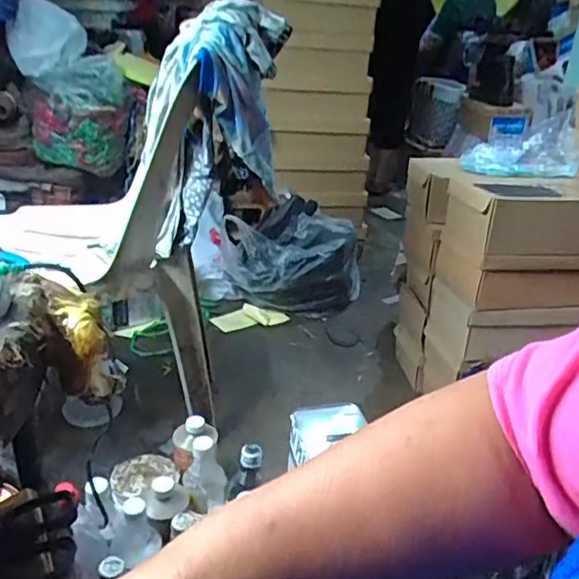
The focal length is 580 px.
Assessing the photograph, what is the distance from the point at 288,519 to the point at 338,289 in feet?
4.425

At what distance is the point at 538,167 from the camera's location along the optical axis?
1.216m

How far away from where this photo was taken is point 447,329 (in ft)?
3.554

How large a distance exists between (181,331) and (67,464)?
352mm

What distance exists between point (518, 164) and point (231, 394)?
31.95 inches

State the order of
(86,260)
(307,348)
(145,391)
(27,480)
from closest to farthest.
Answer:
(27,480), (86,260), (145,391), (307,348)

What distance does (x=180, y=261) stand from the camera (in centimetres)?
98.7

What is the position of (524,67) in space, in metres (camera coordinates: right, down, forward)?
(0.909, -0.861, 2.258)

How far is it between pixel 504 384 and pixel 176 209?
0.748 meters

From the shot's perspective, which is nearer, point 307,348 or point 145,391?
point 145,391

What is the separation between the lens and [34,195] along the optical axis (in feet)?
5.513

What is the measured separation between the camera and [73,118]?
1.555 metres

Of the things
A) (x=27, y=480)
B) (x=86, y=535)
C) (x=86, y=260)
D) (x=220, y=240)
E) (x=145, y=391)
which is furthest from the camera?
(x=220, y=240)

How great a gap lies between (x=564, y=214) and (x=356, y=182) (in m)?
0.936

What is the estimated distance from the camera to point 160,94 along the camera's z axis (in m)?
0.882

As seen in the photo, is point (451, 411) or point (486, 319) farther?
point (486, 319)

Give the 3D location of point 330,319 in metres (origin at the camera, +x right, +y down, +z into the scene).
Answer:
(0.112, 0.083, 1.594)

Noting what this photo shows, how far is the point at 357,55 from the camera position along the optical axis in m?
1.624

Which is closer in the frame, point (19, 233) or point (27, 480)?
point (27, 480)

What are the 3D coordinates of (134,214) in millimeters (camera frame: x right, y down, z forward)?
(-227, -110, 857)

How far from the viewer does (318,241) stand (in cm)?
157.6

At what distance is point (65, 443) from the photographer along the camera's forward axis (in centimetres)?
110.2

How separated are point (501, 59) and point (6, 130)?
1.769m
